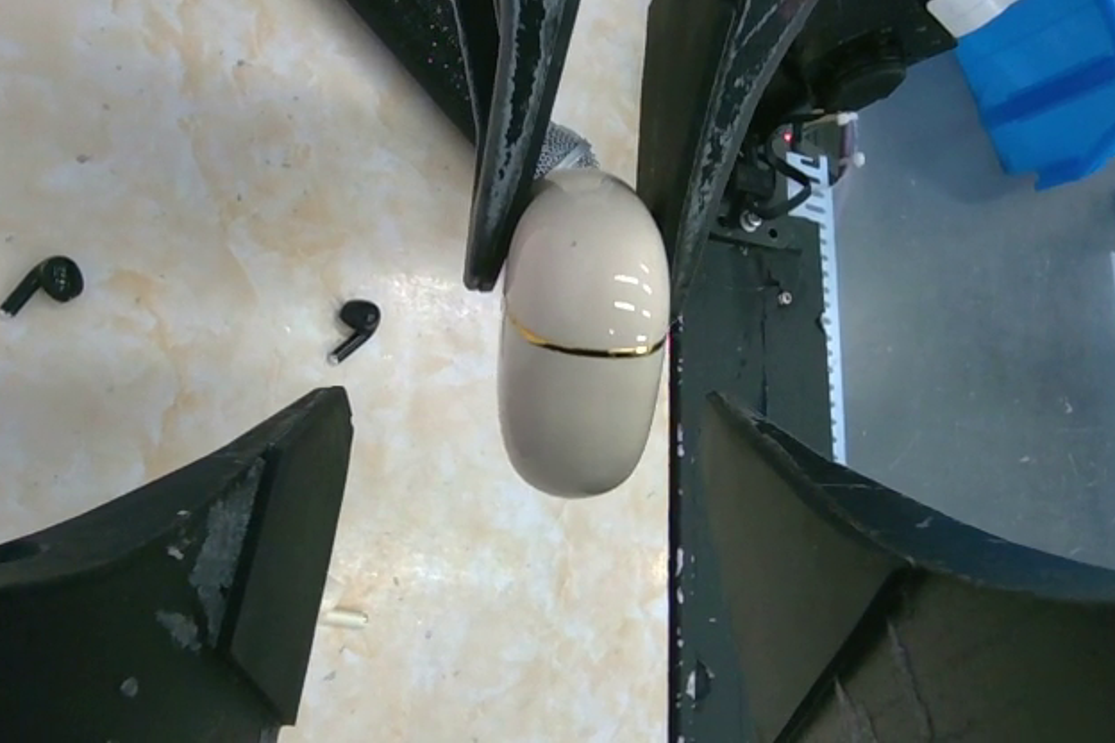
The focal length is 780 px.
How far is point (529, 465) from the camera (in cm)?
10.8
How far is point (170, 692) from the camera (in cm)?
7.7
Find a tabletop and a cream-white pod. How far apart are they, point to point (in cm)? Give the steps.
Tabletop: pixel (16, 65), depth ≈ 31.7 cm
Cream-white pod: pixel (585, 333), depth ≈ 9.7 cm
Gap across the image ≈ 24.1 cm
Depth gap = 31.7 - 9.7 = 22.0 cm
Distance = √(gap across the image² + depth gap²) = √(24.1² + 22.0²) = 32.6 cm
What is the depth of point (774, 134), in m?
0.49
